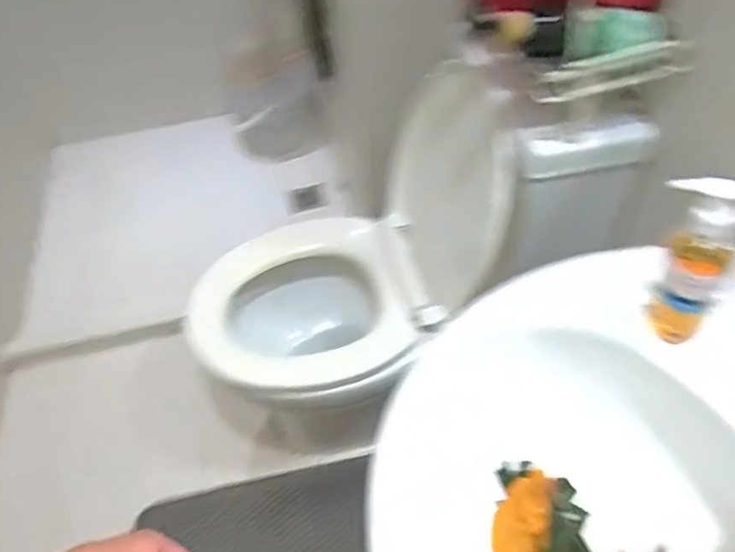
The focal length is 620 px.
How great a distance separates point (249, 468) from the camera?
134.9 centimetres

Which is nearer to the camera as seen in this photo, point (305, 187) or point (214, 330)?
point (214, 330)

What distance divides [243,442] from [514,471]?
864mm

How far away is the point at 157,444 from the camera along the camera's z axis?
1399 mm

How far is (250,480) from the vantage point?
4.388ft

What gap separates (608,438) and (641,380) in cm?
6.9

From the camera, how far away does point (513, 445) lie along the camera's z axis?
2.124ft

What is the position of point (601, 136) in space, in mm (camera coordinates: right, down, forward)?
(286, -171, 759)

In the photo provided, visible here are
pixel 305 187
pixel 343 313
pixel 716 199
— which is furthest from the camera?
pixel 305 187

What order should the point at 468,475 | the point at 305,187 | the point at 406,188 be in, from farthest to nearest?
the point at 305,187 > the point at 406,188 > the point at 468,475

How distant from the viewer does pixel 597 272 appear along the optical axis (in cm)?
64.8

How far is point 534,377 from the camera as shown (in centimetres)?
65.0

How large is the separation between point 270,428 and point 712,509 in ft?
3.082

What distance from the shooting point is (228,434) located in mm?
1388

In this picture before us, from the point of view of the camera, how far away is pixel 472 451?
62.7cm

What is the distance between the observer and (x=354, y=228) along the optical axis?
3.878 ft

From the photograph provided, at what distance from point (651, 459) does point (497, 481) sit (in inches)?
6.23

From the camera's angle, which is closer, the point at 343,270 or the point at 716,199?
the point at 716,199

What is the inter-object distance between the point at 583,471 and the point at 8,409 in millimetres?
1330

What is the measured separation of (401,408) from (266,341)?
72.9 cm

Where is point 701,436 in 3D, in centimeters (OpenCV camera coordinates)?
(32.6, 15.7, 62.1)

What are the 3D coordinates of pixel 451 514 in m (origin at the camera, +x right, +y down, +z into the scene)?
(0.080, 0.225, 0.600)
